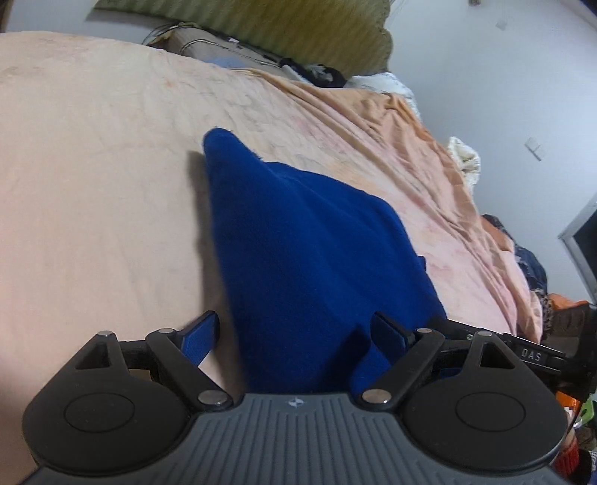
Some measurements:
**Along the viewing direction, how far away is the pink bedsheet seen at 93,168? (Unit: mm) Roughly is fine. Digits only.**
162

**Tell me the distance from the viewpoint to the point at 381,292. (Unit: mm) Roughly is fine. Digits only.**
186

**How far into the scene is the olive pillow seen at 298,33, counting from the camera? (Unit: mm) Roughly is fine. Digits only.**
1182

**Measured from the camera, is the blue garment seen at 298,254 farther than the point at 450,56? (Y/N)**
N

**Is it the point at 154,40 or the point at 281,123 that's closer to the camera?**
point at 281,123

